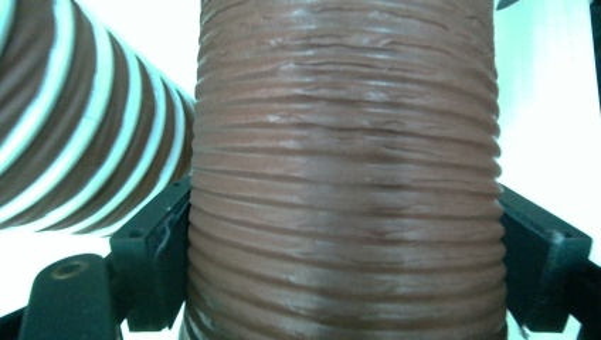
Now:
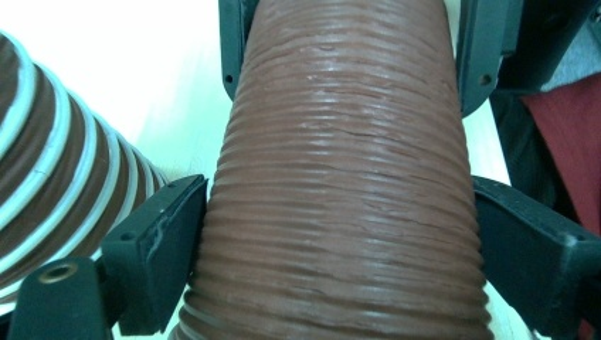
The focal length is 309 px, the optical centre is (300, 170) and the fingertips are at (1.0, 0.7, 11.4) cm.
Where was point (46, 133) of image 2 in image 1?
[91, 76]
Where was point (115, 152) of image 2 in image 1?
[160, 93]
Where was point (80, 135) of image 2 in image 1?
[124, 77]
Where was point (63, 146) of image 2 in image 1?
[109, 90]
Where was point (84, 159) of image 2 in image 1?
[131, 103]
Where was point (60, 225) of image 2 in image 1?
[117, 169]
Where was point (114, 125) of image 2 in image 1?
[156, 65]
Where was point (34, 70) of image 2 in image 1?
[71, 6]
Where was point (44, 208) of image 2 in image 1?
[100, 154]
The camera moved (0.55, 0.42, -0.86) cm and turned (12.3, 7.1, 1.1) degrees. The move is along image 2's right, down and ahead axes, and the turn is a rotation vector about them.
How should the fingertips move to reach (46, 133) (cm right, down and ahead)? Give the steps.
Same point in image 1: (91, 76)
Lens distortion: small
With the camera's turn undone = (91, 76) rotated by (-12.3, -7.1, -1.1) degrees = (39, 144)
Parallax in y = 144 − 133 = 11 px
Pixels from centre = 144 − 170 = -26 px
Depth = (focal length × move down − pixels from centre × move ahead) ÷ parallax = (309 × 0.42 − (-26) × (-0.86)) ÷ 11 = (129.78 − 22.36) ÷ 11 = 107.42 ÷ 11 = 9.8 cm
Right of the camera = (x − centre x) × depth ÷ focal length = (46 − 300) × 9.8 ÷ 309 = -8.1 cm
Down from the camera = (y − centre y) × depth ÷ focal length = (133 − 170) × 9.8 ÷ 309 = -1.2 cm
Offset = (right, down, depth) − fingertips = (-8.1, -1.2, 9.8) − (1.0, 0.7, 11.4) = (-9.1, -1.9, -1.6) cm
Would closing now pinch that exact spot? no
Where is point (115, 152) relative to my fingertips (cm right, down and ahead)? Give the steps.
Same point in image 1: (160, 93)
Lens distortion: small
With the camera's turn undone = (160, 93) rotated by (-12.3, -7.1, -1.1) degrees = (115, 161)
Parallax in y = 161 − 152 = 9 px, too small to triangulate
Estimated depth ≈ 12.7 cm
Right of the camera = (x − centre x) × depth ÷ focal length = (115 − 300) × 12.7 ÷ 309 = -7.6 cm
Down from the camera = (y − centre y) × depth ÷ focal length = (152 − 170) × 12.7 ÷ 309 = -0.7 cm
Offset = (right, down, depth) − fingertips = (-7.6, -0.7, 12.7) − (1.0, 0.7, 11.4) = (-8.6, -1.4, 1.3) cm
Would closing now pinch that exact spot? no
